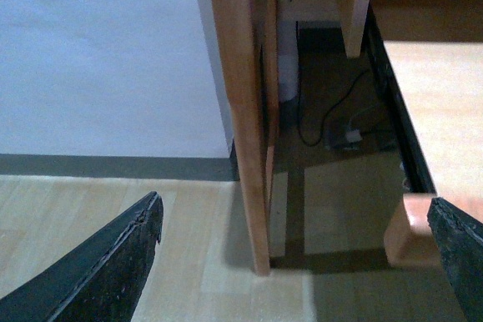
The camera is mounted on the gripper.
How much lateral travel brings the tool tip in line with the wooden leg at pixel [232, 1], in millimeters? left 40mm
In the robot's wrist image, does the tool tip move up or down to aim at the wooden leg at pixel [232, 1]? up
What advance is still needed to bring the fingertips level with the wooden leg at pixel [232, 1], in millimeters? 250mm
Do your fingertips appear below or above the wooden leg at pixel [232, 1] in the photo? below
